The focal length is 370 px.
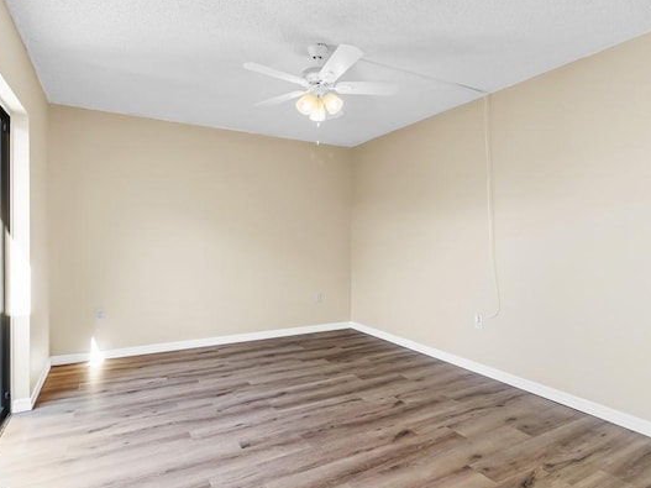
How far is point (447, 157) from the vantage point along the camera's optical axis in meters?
3.82

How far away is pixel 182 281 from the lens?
412cm

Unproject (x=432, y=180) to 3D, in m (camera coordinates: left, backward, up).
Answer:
(-1.15, -4.01, 0.67)

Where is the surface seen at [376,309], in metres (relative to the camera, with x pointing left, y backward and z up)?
(-0.65, -4.83, -0.85)

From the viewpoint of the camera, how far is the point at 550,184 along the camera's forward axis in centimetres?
297

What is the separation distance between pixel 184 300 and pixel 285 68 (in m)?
2.69

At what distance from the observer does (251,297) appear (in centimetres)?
451

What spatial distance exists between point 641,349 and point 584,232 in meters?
0.84

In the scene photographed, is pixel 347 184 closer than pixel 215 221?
No

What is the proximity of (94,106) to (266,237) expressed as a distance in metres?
2.24

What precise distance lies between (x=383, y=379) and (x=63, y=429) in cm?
240

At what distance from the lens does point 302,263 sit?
192 inches

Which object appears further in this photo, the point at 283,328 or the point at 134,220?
the point at 283,328

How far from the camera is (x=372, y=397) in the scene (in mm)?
2934

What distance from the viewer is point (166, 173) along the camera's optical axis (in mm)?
4029

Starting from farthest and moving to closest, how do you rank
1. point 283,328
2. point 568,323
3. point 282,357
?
point 283,328, point 282,357, point 568,323

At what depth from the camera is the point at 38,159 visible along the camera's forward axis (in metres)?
2.94

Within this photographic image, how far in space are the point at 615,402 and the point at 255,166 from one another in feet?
13.2

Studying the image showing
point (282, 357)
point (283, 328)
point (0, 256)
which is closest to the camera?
point (0, 256)

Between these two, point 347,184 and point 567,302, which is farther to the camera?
point 347,184

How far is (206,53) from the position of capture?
2.61m

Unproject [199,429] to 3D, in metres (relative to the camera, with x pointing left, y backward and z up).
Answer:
(0.82, -2.39, -1.21)

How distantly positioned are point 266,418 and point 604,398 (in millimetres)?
2371
